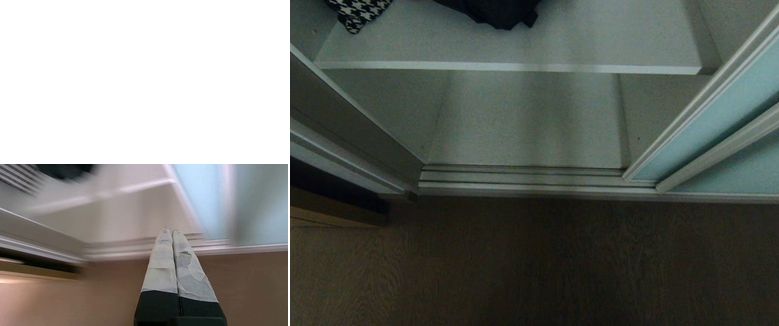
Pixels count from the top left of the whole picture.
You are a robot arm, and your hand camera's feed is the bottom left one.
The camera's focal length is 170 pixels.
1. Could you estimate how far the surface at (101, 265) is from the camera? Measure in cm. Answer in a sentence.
The surface at (101, 265) has a depth from the camera of 115.9 cm.
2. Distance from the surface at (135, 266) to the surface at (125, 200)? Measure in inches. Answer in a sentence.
The surface at (135, 266) lies at a distance from the surface at (125, 200) of about 17.3 in.
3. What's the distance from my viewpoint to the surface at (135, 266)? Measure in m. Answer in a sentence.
The surface at (135, 266) lies at roughly 1.041 m from the camera.
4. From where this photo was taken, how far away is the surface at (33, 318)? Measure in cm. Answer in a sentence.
The camera is separated from the surface at (33, 318) by 127.0 cm.
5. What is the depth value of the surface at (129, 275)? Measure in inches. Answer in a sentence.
The surface at (129, 275) is at a depth of 41.1 in.
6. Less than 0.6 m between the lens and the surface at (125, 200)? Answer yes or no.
no
